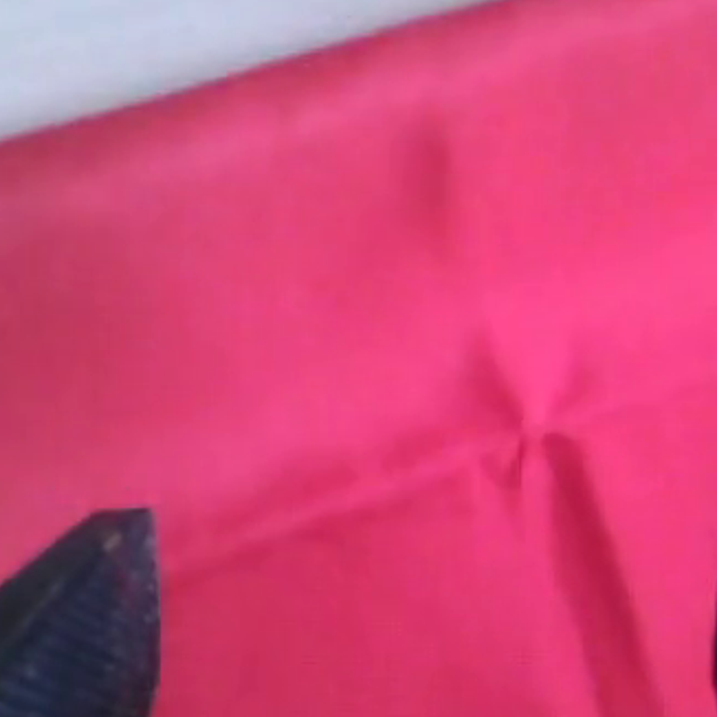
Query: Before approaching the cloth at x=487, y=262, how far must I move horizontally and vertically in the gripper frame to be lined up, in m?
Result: right by 0.012 m, down by 0.024 m
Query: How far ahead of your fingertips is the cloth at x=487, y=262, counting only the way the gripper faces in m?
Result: 0.185 m
